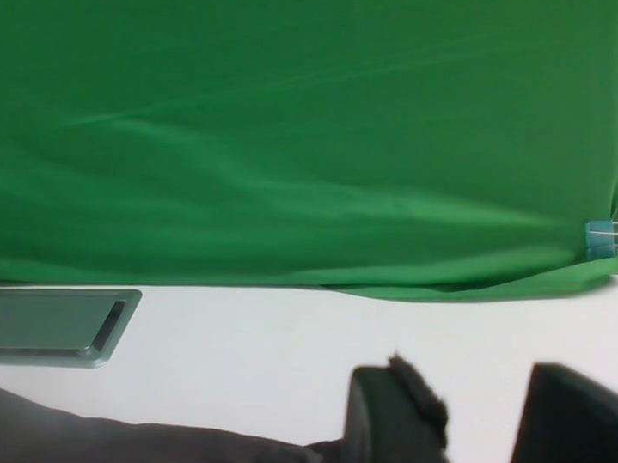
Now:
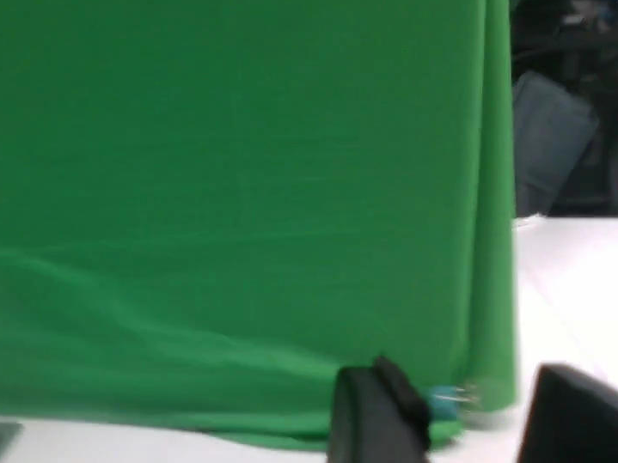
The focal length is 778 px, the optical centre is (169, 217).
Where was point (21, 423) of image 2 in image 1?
[140, 291]
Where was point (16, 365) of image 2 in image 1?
[128, 233]
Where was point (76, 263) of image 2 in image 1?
[178, 122]
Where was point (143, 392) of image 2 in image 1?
[262, 251]
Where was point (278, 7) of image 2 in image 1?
out of view
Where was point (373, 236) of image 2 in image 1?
[516, 59]
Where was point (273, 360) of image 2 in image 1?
[402, 208]
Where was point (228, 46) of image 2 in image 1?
out of view
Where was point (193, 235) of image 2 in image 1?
[304, 80]
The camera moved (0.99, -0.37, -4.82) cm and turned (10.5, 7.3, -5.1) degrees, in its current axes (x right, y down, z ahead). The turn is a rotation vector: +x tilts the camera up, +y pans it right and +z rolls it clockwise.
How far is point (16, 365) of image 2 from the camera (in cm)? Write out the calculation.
Match in image 1: (128, 233)
Lens distortion: small
With the camera's turn undone = (128, 233) rotated by (-10.5, -7.3, 5.1) degrees = (17, 371)
Disparity in y = 371 - 365 = 6 px, too small to triangulate
Depth: about 75.9 cm
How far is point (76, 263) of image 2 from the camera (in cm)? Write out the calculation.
Match in image 1: (178, 122)
Lens distortion: small
With the camera's turn undone = (178, 122) rotated by (-10.5, -7.3, 5.1) degrees = (81, 262)
Disparity in x = 81 - 76 = 5 px, too small to triangulate
Depth: about 73.0 cm
